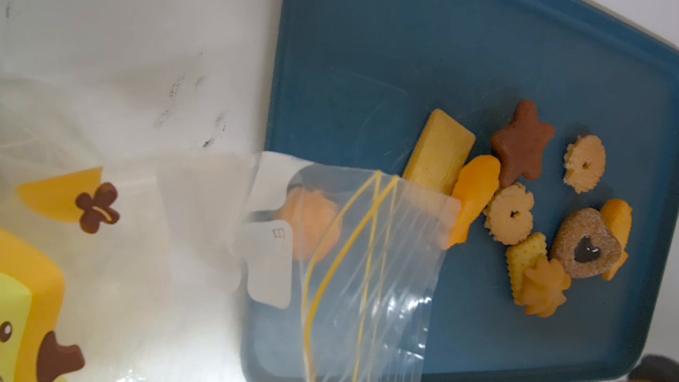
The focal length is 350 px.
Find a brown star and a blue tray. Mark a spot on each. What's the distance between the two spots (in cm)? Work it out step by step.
Brown star: at (519, 143), depth ≈ 22.2 cm
Blue tray: at (419, 27), depth ≈ 20.8 cm
Gap across the image ≈ 9.3 cm
Depth gap = 22.2 - 20.8 = 1.4 cm
Total distance = √(gap across the image² + depth gap²) = √(9.3² + 1.4²) = 9.4 cm
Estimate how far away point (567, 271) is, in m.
0.260
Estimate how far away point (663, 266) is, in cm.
31.4
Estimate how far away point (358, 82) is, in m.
0.200
